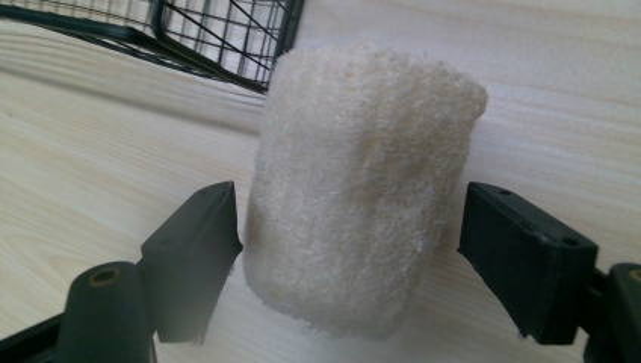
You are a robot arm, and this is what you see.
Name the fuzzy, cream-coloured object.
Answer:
a loofah sponge
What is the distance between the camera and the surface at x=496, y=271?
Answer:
81 millimeters
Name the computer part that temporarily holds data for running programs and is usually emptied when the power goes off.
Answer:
RAM
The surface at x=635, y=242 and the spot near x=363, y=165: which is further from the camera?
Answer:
The surface at x=635, y=242
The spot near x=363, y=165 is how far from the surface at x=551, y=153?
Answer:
96 millimeters
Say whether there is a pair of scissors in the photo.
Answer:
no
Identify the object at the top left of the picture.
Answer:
a black wire basket
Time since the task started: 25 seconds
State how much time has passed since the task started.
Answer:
25 seconds have passed since the task started.
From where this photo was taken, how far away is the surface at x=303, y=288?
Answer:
78 millimeters
